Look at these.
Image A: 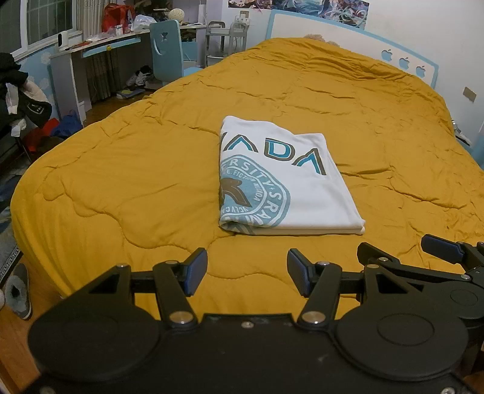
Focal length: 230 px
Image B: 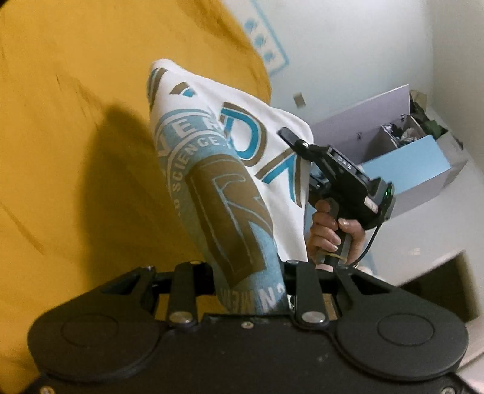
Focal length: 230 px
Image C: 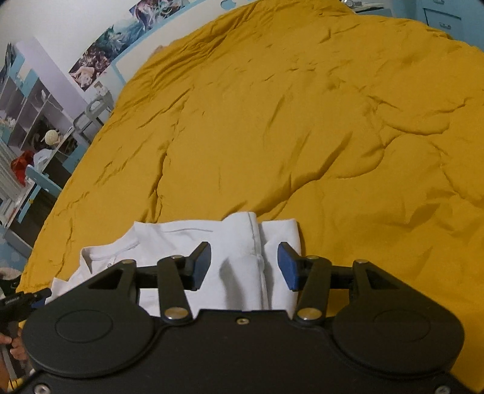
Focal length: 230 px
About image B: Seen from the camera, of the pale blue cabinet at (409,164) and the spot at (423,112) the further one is the spot at (423,112).
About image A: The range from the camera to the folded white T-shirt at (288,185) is 47.0 cm.
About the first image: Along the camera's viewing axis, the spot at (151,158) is 50.9 cm out.
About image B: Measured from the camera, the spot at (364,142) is 231.4 cm away.
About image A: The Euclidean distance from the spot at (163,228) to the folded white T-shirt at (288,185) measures 26.5 cm.
